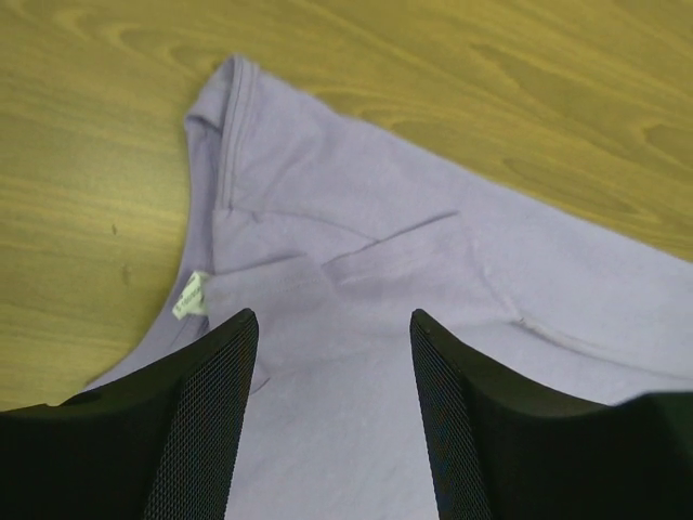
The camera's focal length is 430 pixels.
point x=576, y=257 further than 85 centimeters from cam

No

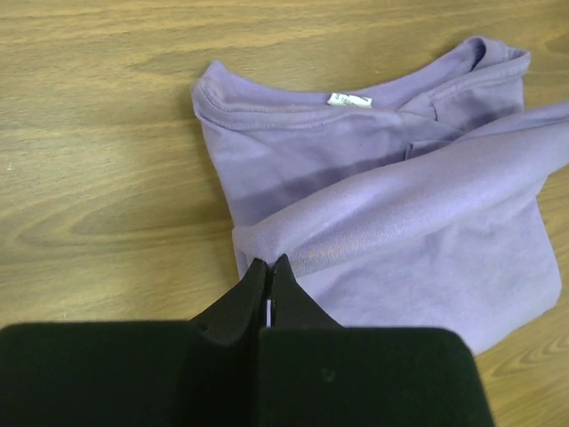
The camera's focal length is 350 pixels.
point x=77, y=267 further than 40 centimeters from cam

No

